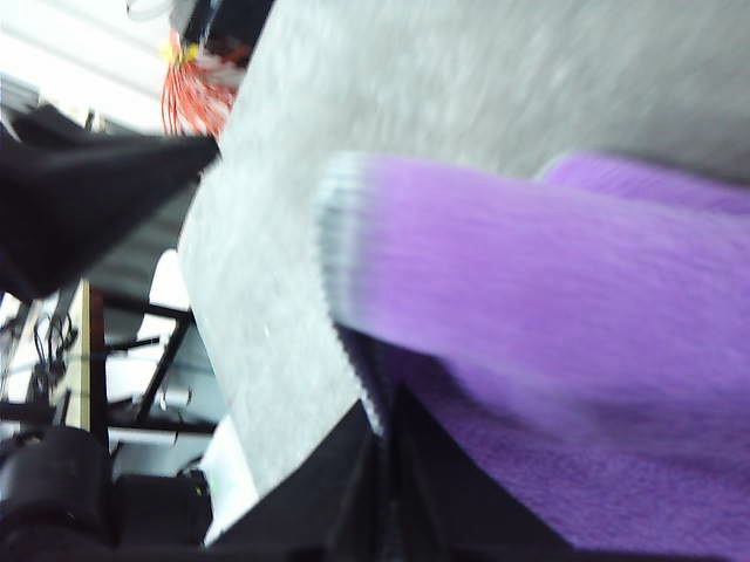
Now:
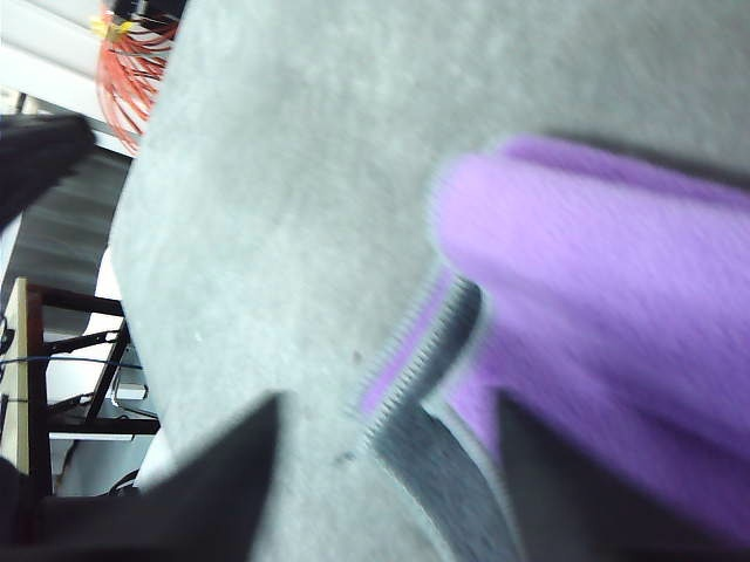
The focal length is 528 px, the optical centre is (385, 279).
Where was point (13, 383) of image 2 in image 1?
[76, 377]
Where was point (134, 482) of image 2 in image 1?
[199, 467]
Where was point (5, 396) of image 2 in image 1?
[68, 390]
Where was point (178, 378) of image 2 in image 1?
[246, 370]
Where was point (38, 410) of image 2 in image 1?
[98, 402]
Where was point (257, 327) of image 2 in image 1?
[324, 322]
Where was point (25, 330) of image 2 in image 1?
[88, 329]
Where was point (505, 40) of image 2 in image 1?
[567, 71]
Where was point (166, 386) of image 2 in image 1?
[234, 376]
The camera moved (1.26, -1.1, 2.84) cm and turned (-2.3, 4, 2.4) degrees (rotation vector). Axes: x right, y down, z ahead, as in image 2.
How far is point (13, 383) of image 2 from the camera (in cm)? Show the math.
Same point in image 1: (76, 377)
Lens distortion: small
With the camera's turn undone = (76, 377) rotated by (2.3, -4, -2.4) degrees = (31, 373)
Parallax in x = 31 - 13 = 18 px
Pixels from centre = 31 - 385 = -354 px
Depth = (focal length * move right - pixels from centre * move ahead) / parallax = (528 * 1.26 - (-354) * 2.84) / 18 = (665.28 - (-1005.36)) / 18 = 1670.64 / 18 = 92.8 cm
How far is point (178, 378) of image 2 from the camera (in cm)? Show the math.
Same point in image 1: (246, 370)
Lens distortion: small
With the camera's turn undone = (246, 370) rotated by (2.3, -4, -2.4) degrees = (210, 357)
Parallax in x = 210 - 178 = 32 px
Pixels from centre = 210 - 385 = -175 px
Depth = (focal length * move right - pixels from centre * move ahead) / parallax = (528 * 1.26 - (-175) * 2.84) / 32 = (665.28 - (-497)) / 32 = 1162.28 / 32 = 36.3 cm
